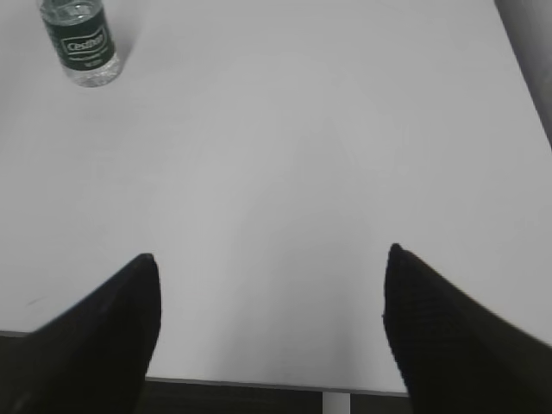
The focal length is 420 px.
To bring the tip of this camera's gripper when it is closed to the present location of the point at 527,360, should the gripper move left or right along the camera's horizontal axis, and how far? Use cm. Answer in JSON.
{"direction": "right", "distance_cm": 4.2}

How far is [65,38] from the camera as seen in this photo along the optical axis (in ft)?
1.317

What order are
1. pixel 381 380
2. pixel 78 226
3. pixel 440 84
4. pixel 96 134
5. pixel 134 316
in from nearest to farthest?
pixel 134 316
pixel 381 380
pixel 78 226
pixel 96 134
pixel 440 84

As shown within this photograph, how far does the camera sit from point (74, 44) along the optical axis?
1.337 feet

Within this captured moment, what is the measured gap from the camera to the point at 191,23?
1.754 ft

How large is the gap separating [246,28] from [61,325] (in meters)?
0.509

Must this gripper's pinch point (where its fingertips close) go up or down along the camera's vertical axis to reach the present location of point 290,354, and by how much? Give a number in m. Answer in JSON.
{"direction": "down", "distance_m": 0.097}

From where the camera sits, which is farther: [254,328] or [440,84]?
[440,84]

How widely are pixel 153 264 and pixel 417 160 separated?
0.365m

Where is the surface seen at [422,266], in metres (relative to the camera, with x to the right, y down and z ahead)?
(0.036, 0.019, 0.107)

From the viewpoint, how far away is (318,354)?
31.8 cm

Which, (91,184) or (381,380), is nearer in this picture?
(381,380)

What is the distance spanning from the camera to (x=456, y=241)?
0.379 m

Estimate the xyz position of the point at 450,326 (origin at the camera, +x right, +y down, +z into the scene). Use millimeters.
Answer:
(34, 26, 83)

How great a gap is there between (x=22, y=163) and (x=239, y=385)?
0.933ft

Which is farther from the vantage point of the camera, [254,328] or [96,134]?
[96,134]

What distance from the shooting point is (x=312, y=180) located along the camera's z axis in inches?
16.05

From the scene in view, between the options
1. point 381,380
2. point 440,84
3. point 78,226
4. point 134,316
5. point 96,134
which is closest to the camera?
point 134,316

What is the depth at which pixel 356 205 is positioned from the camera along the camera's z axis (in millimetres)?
395

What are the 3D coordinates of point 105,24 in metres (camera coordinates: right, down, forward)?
(-0.171, -0.166, 0.425)

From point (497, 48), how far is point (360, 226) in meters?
0.332

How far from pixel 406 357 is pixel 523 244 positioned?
0.334 m

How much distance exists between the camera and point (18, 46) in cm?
49.1

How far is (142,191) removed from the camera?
390 millimetres

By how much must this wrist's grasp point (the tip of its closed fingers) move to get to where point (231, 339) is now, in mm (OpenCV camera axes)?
(-34, 87, 200)

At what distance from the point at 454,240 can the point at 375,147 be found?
0.394 feet

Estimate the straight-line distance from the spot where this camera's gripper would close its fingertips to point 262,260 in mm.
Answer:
239
